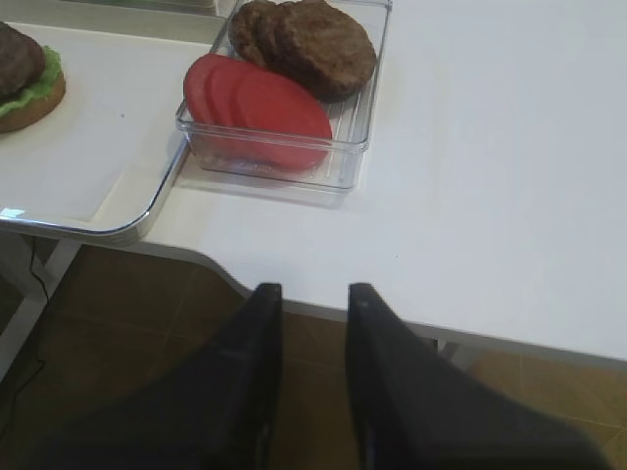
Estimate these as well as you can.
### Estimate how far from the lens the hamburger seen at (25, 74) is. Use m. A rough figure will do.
0.37

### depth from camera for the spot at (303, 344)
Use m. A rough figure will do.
1.12

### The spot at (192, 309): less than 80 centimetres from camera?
no

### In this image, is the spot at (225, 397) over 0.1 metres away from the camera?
no

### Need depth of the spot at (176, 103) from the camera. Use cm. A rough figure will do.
41

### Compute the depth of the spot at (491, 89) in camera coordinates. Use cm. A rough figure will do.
43

